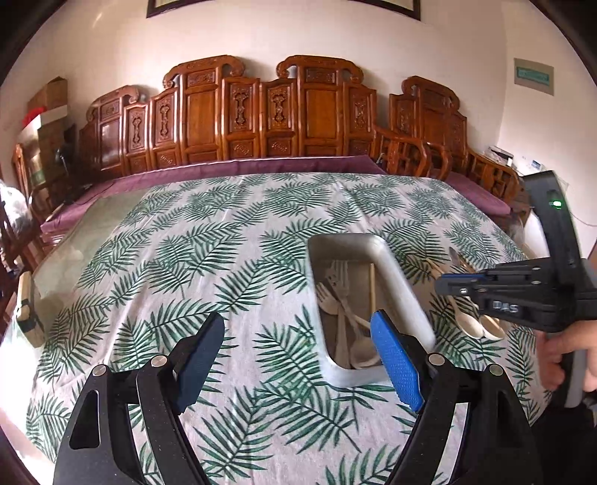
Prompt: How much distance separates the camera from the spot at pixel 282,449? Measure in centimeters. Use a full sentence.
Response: The distance between the lens and the spot at pixel 282,449 is 15.9 cm.

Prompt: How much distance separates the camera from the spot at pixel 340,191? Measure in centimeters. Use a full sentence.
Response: The distance between the lens and the spot at pixel 340,191 is 59.1 cm.

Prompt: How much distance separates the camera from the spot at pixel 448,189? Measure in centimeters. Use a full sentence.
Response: The distance between the lens and the spot at pixel 448,189 is 70.8 cm.

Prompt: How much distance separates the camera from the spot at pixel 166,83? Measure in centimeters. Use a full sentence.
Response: The distance between the lens and the spot at pixel 166,83 is 92.9 cm.

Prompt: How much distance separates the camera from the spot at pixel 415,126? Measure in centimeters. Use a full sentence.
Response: The distance between the lens and the spot at pixel 415,126 is 120.3 cm.

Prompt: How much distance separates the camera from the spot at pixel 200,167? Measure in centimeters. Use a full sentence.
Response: The distance between the lens and the spot at pixel 200,167 is 109.1 cm.

